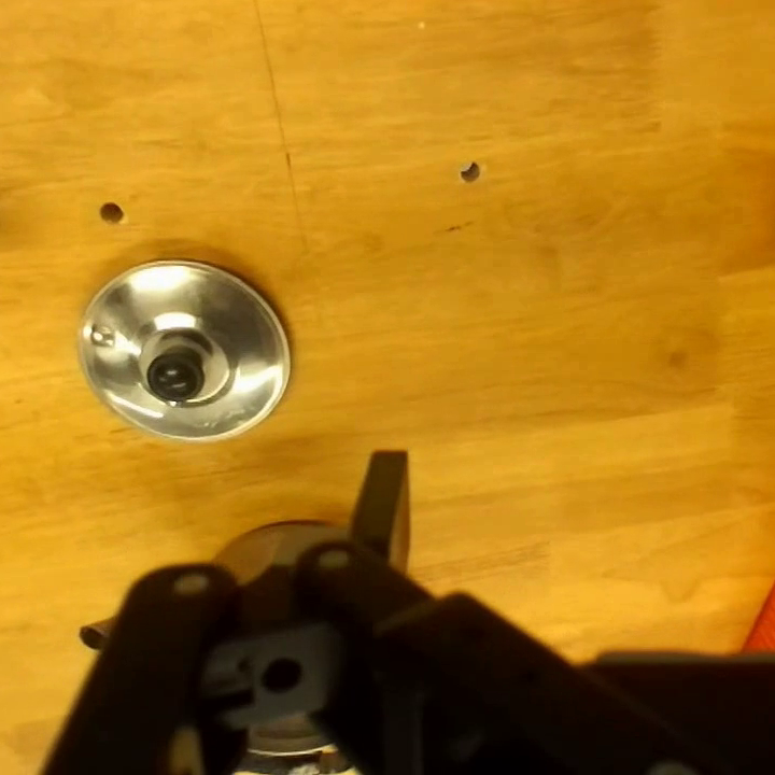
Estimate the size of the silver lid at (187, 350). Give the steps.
Real size ~ 9.5 cm
Edge pixels: (79, 350), (287, 350)
Apparent size = 287 - 79 = 208 px
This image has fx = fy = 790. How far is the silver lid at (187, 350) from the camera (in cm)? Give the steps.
Distance from the camera = focal length * real size / apparent size = 790 * 9.5 / 208 = 36.1 cm
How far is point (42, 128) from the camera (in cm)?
32.6
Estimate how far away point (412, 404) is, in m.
0.413
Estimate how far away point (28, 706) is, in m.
0.475
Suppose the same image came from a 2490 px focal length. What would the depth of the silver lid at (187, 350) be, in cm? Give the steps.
Distance from the camera = focal length * real size / apparent size = 2490 * 9.5 / 208 = 113.7 cm
